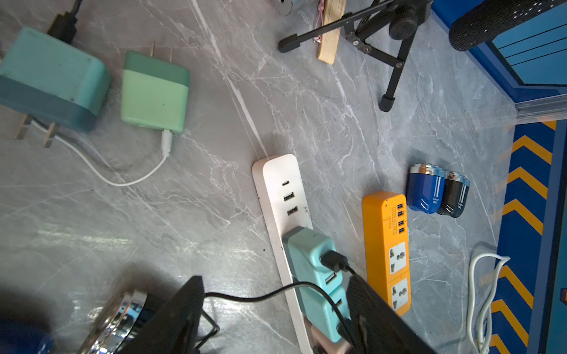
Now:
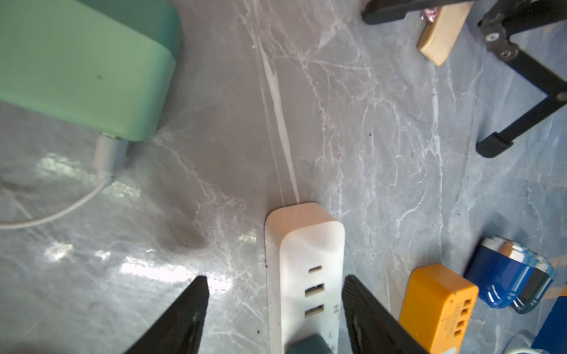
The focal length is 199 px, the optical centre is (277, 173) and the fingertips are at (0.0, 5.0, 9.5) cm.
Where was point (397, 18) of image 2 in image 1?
[298, 46]
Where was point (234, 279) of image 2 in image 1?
[240, 213]
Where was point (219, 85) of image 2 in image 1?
[210, 101]
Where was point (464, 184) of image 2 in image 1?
[380, 132]
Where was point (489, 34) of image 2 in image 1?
[353, 41]
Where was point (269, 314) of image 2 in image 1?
[267, 231]
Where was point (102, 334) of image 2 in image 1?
[171, 254]
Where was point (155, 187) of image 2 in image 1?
[187, 161]
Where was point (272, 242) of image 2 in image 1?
[257, 174]
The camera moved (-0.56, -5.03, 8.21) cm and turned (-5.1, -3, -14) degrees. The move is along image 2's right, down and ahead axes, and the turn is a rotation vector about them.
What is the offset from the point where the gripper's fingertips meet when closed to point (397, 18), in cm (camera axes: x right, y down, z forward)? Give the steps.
In image 1: (298, 46)
Lens distortion: small, but non-square pixels can throw off triangulation
Estimated depth ≈ 11.1 cm
Right of the camera ≈ 6.8 cm
Down from the camera ≈ -8.1 cm
Offset = (right, down, depth) − fingertips = (6.8, -8.1, 11.1) − (0.0, 5.0, 9.5) = (6.8, -13.1, 1.6) cm
Is that point where the fingertips would close? no
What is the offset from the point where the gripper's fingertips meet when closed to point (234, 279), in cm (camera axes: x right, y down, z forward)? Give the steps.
In image 1: (240, 213)
Lens distortion: small
Without the rotation = (240, 213) rotated by (5.1, 3, 14) degrees = (245, 186)
Parallax in y = 186 − 279 = -93 px
Pixels from centre = 186 − 173 = 13 px
Depth = (focal length × move down − pixels from centre × move ahead) ÷ parallax = (199 × (-5.03) − 13 × 8.21) ÷ (-93) = (-1000.97 − 106.73) ÷ (-93) = -1107.7 ÷ (-93) = 11.9 cm
Right of the camera ≈ -2.6 cm
Down from the camera ≈ 5.9 cm
Offset = (right, down, depth) − fingertips = (-2.6, 5.9, 11.9) − (0.0, 5.0, 9.5) = (-2.6, 0.9, 2.4) cm
Is that point where the fingertips would close? no
